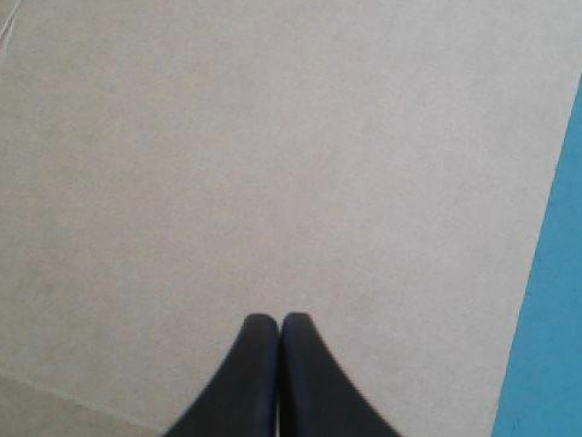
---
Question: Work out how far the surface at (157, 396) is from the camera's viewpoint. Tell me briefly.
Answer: I'd say 10.5 inches.

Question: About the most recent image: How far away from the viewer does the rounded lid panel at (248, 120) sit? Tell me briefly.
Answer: 11.8 inches, roughly.

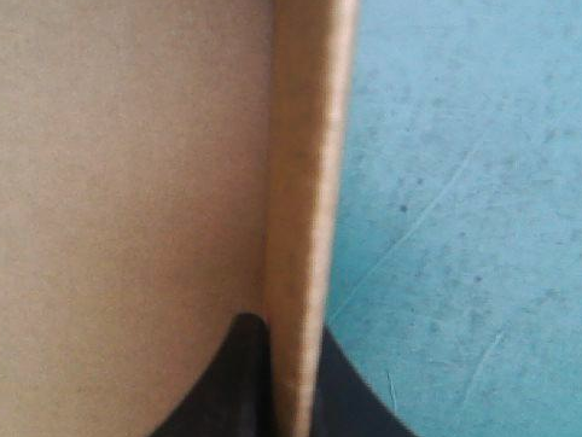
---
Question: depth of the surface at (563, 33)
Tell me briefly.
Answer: About 7.0 inches.

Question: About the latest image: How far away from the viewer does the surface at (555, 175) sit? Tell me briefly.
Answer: It's 7.2 inches away.

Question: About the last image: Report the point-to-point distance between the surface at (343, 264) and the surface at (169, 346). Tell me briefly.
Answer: ~2.3 inches

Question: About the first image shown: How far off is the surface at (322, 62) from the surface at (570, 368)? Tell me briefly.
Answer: It's about 7.5 inches.

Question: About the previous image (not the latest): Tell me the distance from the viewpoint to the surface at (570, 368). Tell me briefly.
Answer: It's about 11.4 inches away.

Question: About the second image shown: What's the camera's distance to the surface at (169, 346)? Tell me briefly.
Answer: That's 7.1 inches.

